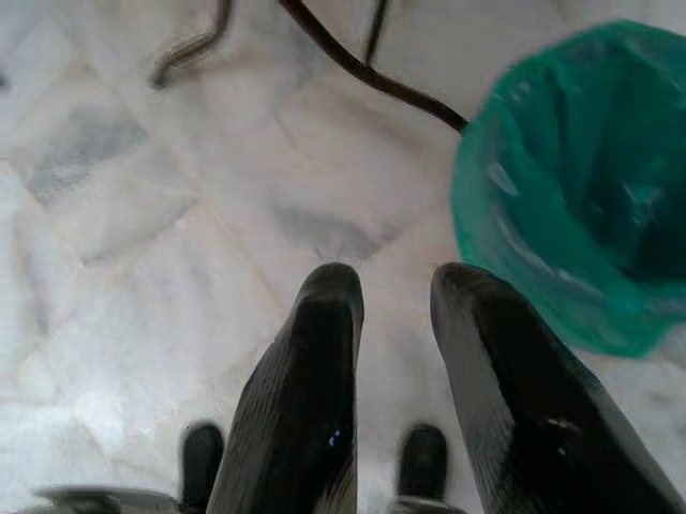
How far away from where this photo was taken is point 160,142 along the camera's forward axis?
803 millimetres

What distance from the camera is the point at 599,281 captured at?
1.197ft

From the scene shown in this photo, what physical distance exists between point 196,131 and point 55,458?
23.64 inches

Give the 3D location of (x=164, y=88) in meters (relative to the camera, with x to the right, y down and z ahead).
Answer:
(-0.347, -0.315, 0.831)

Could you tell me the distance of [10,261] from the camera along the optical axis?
0.798 meters

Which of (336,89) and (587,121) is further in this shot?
(336,89)

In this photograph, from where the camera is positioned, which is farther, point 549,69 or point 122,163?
point 122,163

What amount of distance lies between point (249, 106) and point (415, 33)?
0.333 metres

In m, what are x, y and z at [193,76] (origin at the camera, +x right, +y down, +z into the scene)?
(-0.290, -0.336, 0.827)

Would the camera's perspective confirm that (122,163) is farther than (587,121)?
Yes

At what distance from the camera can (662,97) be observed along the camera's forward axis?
41.1 cm

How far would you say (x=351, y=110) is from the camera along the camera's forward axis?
0.748 m

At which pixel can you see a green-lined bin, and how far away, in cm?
(579, 182), 47.9 cm

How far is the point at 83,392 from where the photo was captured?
71.0cm

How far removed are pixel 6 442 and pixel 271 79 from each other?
2.534 feet

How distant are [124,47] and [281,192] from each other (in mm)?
477

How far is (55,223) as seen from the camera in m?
0.801

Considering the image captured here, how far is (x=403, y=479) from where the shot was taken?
0.592 m
